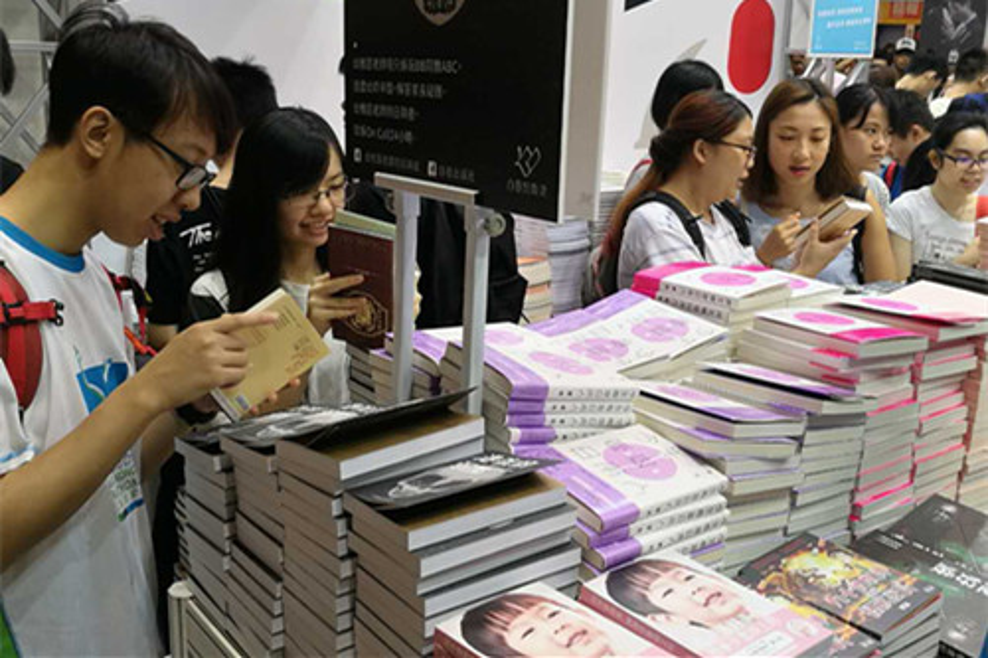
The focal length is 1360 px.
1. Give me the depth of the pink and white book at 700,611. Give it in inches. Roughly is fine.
The pink and white book at 700,611 sits about 43 in away.
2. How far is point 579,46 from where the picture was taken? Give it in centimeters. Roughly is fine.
Point 579,46 sits about 108 cm away.
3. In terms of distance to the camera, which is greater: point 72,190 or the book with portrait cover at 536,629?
Looks like point 72,190.
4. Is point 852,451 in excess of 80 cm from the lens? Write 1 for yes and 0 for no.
1
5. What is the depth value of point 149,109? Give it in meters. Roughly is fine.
1.25 m or so.
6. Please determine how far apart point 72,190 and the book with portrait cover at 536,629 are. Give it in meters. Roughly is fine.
It comes to 0.59 m.
